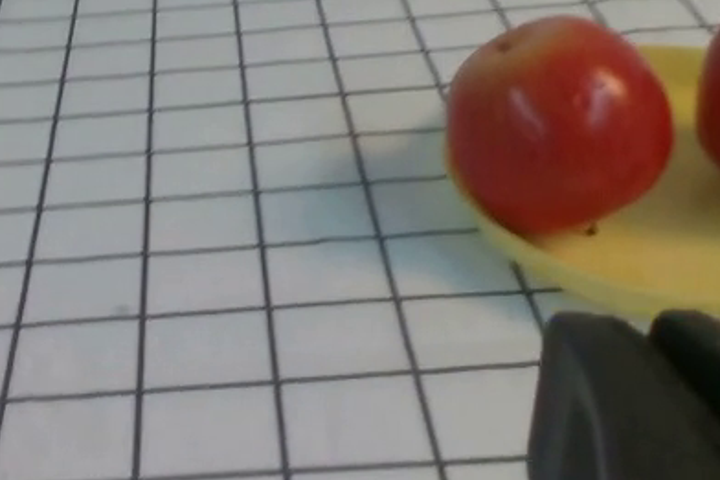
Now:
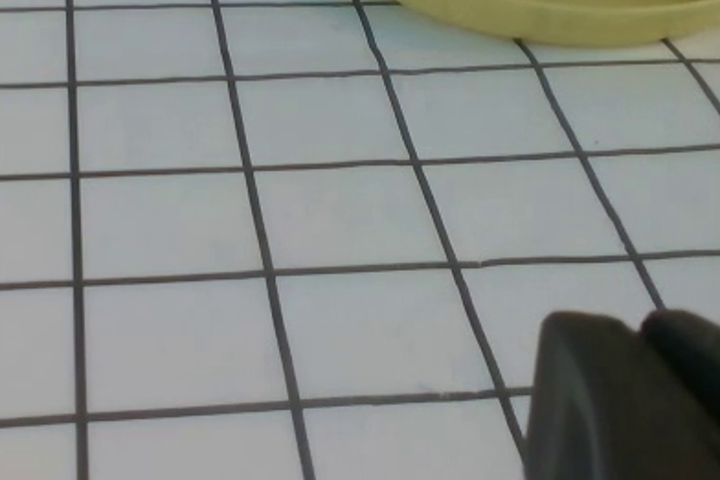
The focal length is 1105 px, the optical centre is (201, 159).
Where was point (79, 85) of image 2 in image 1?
[283, 383]
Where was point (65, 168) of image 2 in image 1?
[276, 464]
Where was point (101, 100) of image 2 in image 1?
[304, 397]
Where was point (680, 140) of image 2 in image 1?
out of view
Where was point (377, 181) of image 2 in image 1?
hidden
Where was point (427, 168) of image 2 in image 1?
hidden
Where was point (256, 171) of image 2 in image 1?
[447, 466]
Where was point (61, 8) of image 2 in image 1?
[261, 308]
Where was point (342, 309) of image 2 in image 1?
out of view
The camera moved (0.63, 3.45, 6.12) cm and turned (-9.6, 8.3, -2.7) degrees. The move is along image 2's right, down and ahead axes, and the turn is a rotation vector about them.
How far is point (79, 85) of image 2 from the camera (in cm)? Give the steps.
Match in image 1: (283, 383)
Lens distortion: small
With the camera's turn undone = (283, 383) rotated by (9.6, -8.3, 2.7) degrees = (116, 194)
Disparity in y = 194 − 85 = 109 px
Pixels from centre = 194 − 159 = 35 px
Depth = (focal length × move down − pixels from centre × move ahead) / disparity = (1105 × 3.45 − 35 × 6.12) / 109 = (3812.25 − 214.2) / 109 = 3598.05 / 109 = 33.0 cm
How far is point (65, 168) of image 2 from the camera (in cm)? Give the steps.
Match in image 1: (276, 464)
Lens distortion: small
With the camera's turn undone = (276, 464) rotated by (9.6, -8.3, 2.7) degrees = (106, 271)
Disparity in y = 271 − 168 = 103 px
Pixels from centre = 271 − 159 = 112 px
Depth = (focal length × move down − pixels from centre × move ahead) / disparity = (1105 × 3.45 − 112 × 6.12) / 103 = (3812.25 − 685.44) / 103 = 3126.81 / 103 = 30.4 cm
